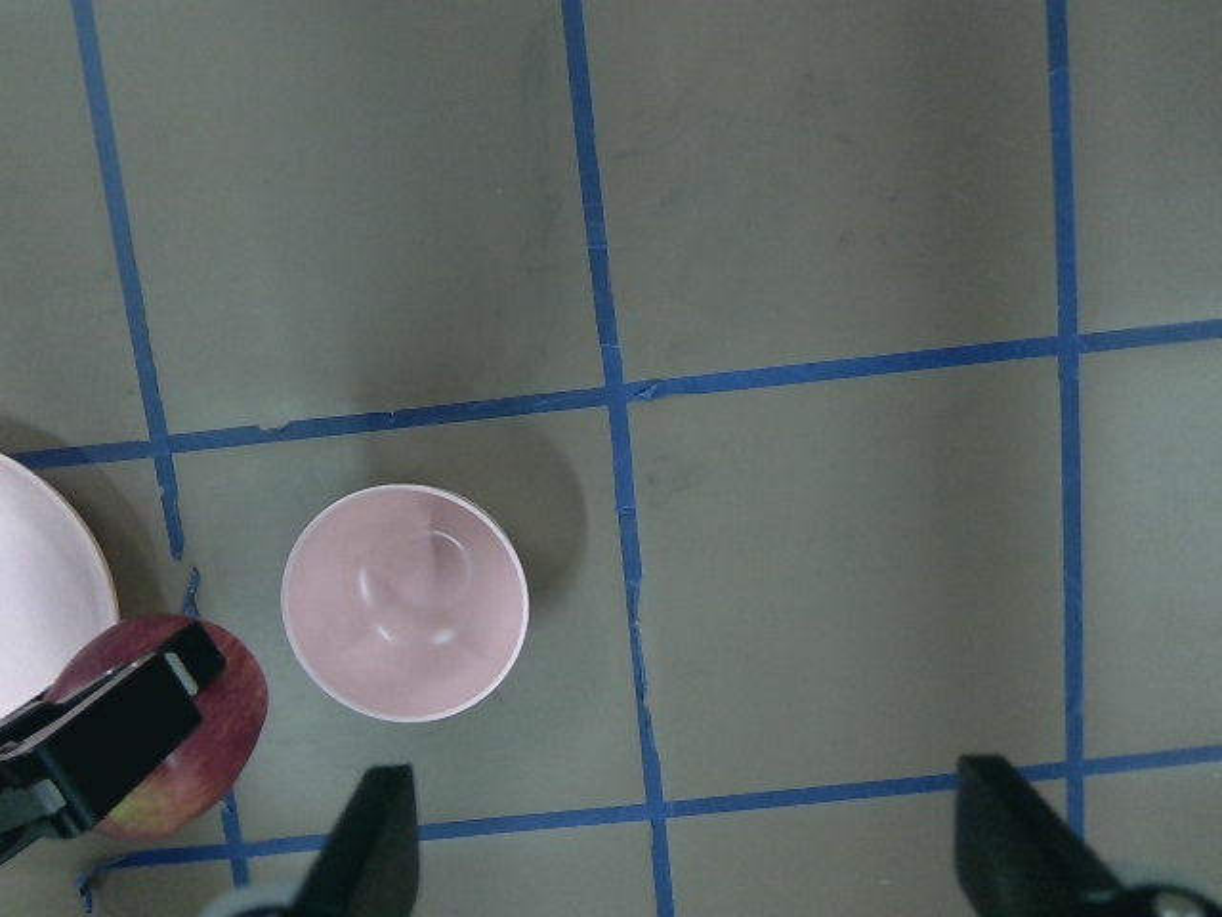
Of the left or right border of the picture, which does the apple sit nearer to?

Left.

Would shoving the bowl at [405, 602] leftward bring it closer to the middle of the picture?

No.

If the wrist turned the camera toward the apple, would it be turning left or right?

Left.

